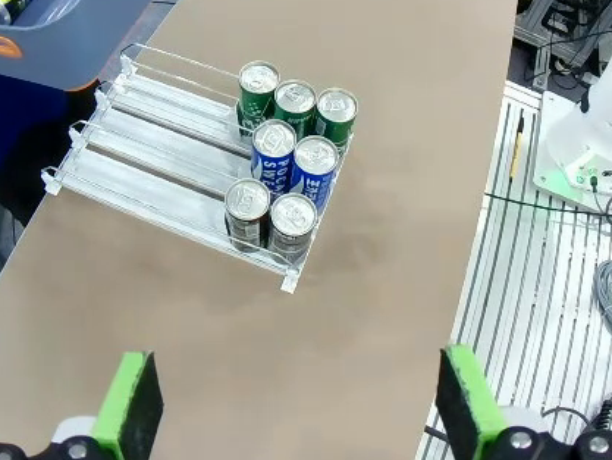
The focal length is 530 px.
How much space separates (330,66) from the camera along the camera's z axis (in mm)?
830

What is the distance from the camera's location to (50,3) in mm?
505

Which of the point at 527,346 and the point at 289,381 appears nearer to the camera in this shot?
the point at 289,381

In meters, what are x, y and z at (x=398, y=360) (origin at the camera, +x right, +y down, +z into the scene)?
(0.119, 0.169, 0.664)

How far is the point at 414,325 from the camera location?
684mm

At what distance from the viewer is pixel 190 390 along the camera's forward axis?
0.622 m

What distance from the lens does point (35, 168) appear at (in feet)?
2.752

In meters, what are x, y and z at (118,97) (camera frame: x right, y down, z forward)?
(-0.289, -0.200, 0.759)

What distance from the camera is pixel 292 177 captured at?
2.054ft

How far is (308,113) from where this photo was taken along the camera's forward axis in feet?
2.084

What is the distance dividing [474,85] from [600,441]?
2.752 ft

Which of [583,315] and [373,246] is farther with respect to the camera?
[583,315]

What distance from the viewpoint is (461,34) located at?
2.938 feet

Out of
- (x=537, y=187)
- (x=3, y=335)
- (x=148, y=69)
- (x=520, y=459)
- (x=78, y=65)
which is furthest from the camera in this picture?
(x=537, y=187)

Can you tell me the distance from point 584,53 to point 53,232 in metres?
2.113

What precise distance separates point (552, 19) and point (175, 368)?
2.087 m

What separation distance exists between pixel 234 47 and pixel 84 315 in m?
0.480

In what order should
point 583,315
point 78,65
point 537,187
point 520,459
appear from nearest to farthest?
point 520,459 < point 78,65 < point 583,315 < point 537,187

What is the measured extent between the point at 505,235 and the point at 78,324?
27.94 inches

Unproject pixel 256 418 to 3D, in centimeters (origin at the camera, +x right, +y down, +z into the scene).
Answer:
(-6.0, 23.1, 61.9)

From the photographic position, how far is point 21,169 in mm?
820

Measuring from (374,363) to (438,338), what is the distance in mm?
93

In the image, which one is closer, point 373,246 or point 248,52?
point 373,246
